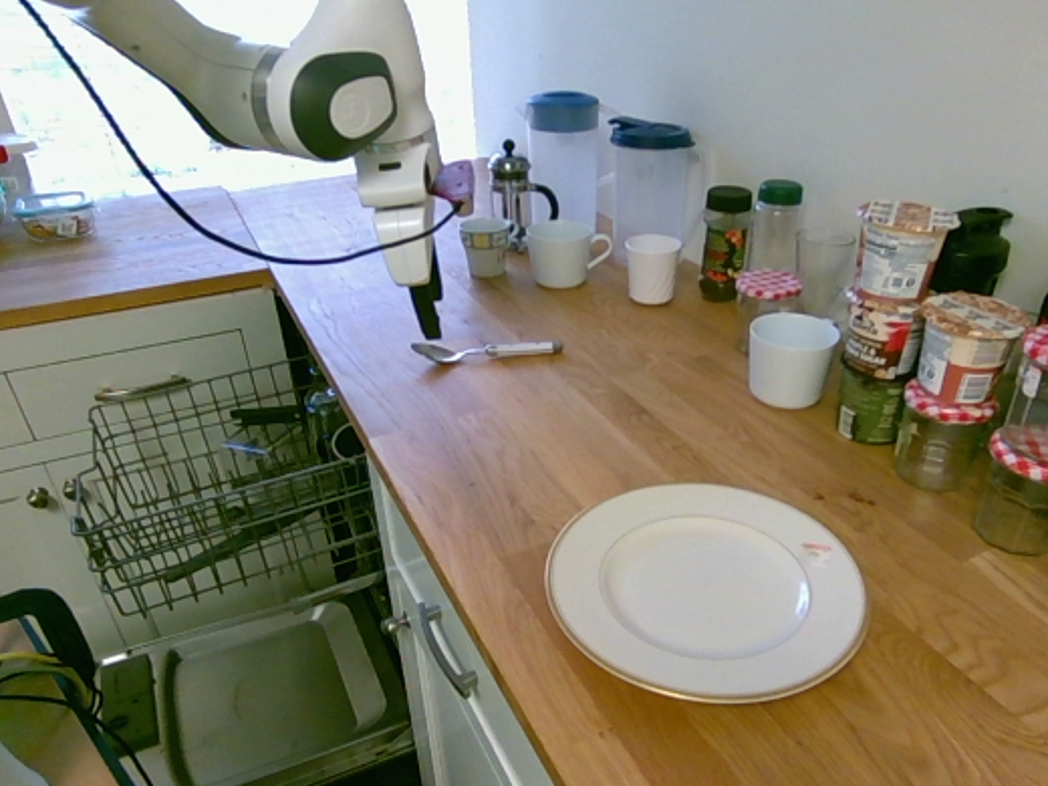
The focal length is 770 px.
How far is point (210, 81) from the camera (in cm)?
67.1
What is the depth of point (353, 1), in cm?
66.2
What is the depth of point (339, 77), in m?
0.640
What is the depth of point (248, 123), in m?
0.674
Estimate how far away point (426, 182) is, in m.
0.743
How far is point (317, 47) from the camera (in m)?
0.643
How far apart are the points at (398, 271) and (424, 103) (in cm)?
16.2
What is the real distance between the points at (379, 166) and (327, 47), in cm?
11.9
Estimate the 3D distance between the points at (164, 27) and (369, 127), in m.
0.170
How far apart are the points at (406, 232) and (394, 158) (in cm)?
7.4
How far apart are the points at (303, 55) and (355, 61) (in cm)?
4.2
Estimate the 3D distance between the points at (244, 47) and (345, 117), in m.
0.115
